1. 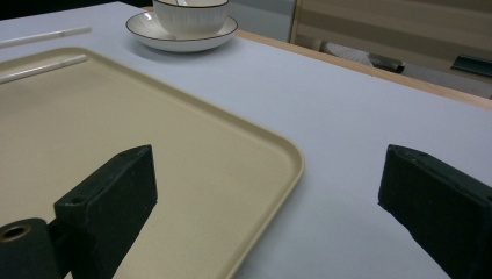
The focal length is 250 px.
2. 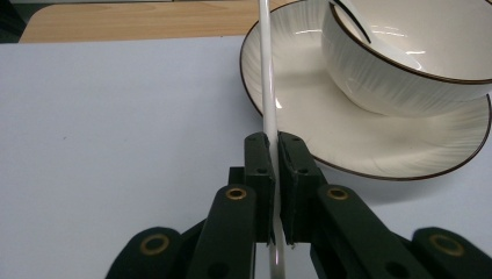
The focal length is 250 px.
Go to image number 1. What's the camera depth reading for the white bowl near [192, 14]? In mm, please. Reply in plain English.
The white bowl near [192, 14] appears at a camera distance of 347 millimeters.
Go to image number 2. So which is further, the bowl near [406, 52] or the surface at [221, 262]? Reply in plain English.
Given the bowl near [406, 52] and the surface at [221, 262], the farther one from the lens is the bowl near [406, 52].
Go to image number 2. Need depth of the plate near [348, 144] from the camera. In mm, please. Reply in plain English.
The plate near [348, 144] is at a depth of 180 millimeters.
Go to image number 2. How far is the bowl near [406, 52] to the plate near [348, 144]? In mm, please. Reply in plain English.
Between the bowl near [406, 52] and the plate near [348, 144], the distance is 89 millimeters.
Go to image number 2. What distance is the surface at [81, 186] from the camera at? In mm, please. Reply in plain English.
The distance from the camera to the surface at [81, 186] is 161 millimeters.
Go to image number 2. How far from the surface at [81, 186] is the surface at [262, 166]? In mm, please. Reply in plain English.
distance from the surface at [262, 166] to the surface at [81, 186] is roughly 139 millimeters
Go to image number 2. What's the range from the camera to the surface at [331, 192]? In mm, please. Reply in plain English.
The surface at [331, 192] is at a depth of 71 millimeters.
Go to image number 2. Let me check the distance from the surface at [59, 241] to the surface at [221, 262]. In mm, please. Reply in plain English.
The surface at [59, 241] and the surface at [221, 262] sit about 145 millimeters from each other.
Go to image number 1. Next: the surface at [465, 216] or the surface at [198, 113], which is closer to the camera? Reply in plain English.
Between the surface at [465, 216] and the surface at [198, 113], the one closer to the camera is the surface at [465, 216].
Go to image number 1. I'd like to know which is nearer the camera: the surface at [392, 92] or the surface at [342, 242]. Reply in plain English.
Of the surface at [392, 92] and the surface at [342, 242], the camera is closer to the surface at [342, 242].
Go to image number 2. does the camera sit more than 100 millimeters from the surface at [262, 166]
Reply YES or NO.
NO
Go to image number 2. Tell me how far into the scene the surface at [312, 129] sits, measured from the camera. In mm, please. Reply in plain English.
From the lens, the surface at [312, 129] is about 184 millimeters away.
